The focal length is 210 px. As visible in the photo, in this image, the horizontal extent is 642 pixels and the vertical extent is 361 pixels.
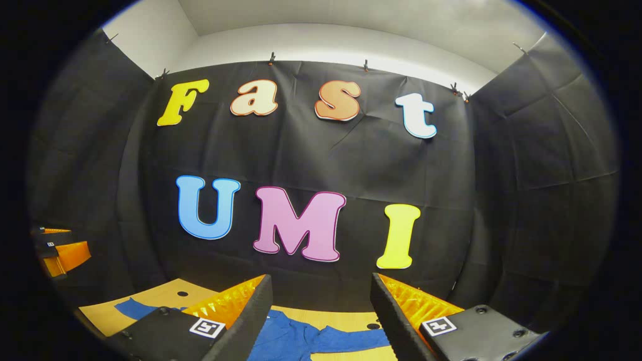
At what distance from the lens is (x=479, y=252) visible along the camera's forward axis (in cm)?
66.9

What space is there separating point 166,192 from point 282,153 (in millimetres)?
612

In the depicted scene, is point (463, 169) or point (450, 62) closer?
point (463, 169)

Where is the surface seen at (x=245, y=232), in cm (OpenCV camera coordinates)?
(-30.8, 23.5, 75.2)

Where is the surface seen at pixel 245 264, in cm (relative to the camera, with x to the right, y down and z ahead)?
(-31.9, 39.8, 73.6)

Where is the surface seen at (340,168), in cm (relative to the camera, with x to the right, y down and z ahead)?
(7.4, -5.3, 76.5)

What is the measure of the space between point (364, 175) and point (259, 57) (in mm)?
901

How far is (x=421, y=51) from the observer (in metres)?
1.017

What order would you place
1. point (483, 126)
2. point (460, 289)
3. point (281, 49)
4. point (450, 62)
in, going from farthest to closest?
point (450, 62), point (281, 49), point (483, 126), point (460, 289)

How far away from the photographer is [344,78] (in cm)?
83.1

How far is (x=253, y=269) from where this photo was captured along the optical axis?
0.733 metres

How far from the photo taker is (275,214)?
74.4 centimetres

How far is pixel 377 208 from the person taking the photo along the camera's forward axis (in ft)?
2.442

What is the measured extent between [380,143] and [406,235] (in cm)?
43.4

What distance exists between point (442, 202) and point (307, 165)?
60.4 centimetres

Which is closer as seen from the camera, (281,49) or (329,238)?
(329,238)

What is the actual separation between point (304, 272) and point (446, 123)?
101.6 centimetres

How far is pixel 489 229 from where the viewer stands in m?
0.657

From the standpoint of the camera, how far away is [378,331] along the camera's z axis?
54.1 centimetres

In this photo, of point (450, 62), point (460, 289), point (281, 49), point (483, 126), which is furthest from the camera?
point (450, 62)

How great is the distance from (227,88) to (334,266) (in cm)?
104.4

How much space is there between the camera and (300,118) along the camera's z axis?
78.4 centimetres

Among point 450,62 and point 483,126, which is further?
point 450,62
